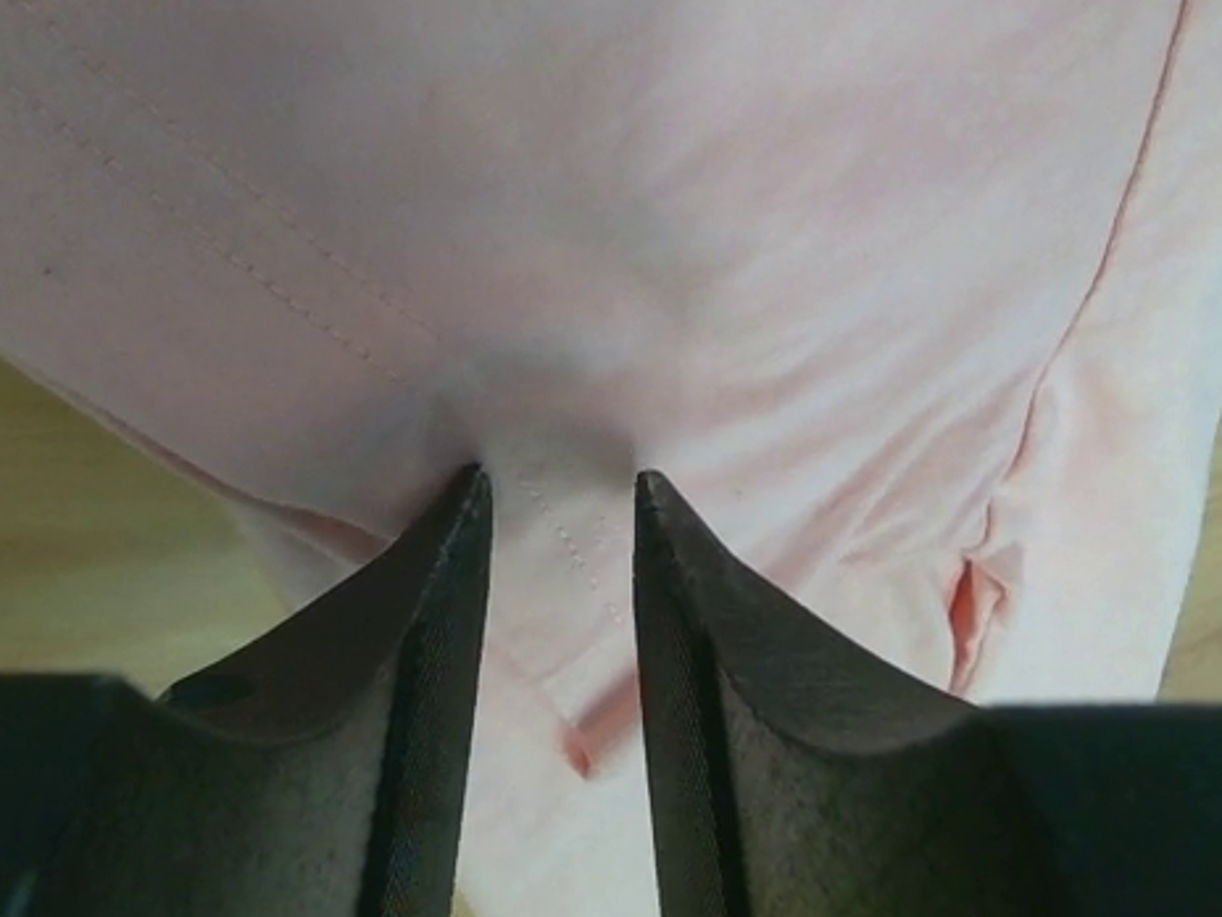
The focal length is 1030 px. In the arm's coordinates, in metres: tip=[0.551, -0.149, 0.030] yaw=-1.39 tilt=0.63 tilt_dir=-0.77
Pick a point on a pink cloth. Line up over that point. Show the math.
Pink cloth: pixel (796, 111)
Going straight down, the gripper lands at: (522, 459)
Gap right in the picture ≈ 0.044 m
Gap up in the picture ≈ 0.048 m
Picture right, in the arm's axes = (cos(yaw), sin(yaw)) = (cos(-1.39), sin(-1.39)) = (0.180, -0.984)
Picture up, in the arm's axes = (-sin(yaw), cos(yaw)) = (0.984, 0.180)
Move = gap right × picture right + gap up × picture up = 0.044 × (0.180, -0.984) + 0.048 × (0.984, 0.180) = (0.055, -0.035) m
New position = tip + move = (0.551, -0.149) + (0.055, -0.035) = (0.606, -0.184) m
Distance to move = √(0.055² + (-0.035)²) = 0.065 m
Lined up to begin with (within 0.02 m)? 0.065 ≥ 0.02, so no
